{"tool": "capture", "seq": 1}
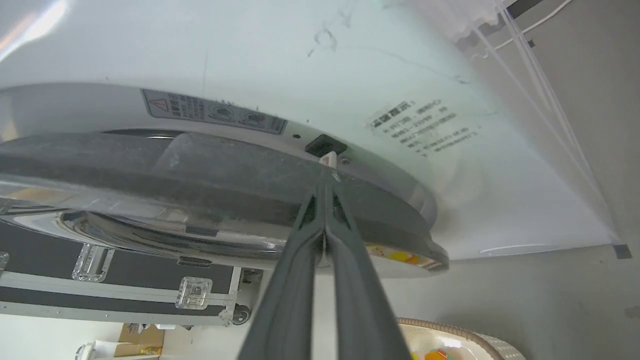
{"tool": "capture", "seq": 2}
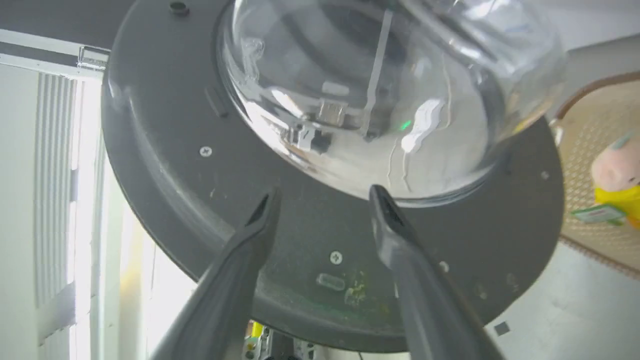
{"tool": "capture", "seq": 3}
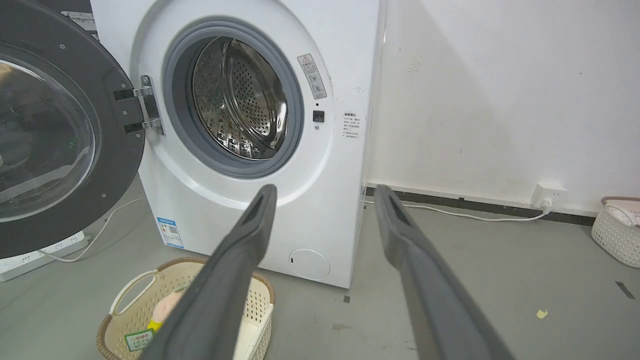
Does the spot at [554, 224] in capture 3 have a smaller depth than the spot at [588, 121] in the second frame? no
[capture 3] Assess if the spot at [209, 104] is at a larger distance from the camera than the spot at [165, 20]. yes
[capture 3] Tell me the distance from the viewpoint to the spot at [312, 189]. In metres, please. 0.541
